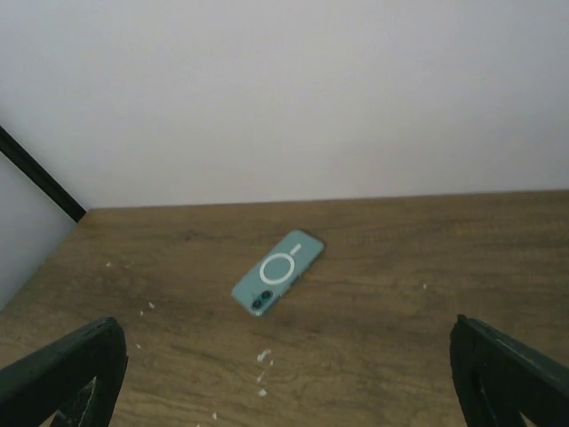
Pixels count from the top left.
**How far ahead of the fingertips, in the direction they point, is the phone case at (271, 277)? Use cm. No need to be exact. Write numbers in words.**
Thirty-six centimetres.

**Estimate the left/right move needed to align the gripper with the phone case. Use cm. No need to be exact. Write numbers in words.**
Two centimetres left.

